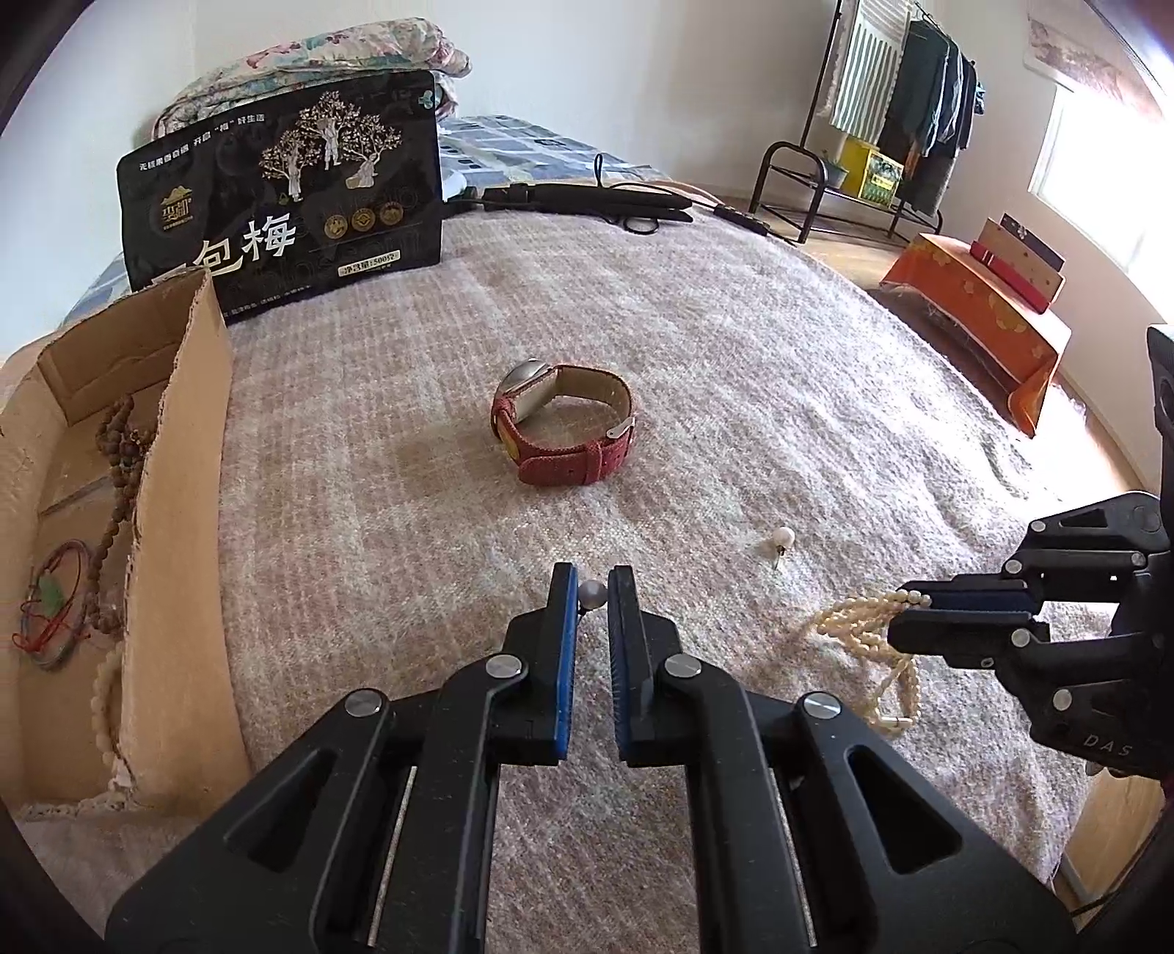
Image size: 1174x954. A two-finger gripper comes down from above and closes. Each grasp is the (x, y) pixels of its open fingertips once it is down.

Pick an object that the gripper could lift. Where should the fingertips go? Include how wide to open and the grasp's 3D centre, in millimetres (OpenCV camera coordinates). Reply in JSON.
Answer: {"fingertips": [[470, 417], [653, 440]], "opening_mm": 79, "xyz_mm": [-12, -15, 191]}

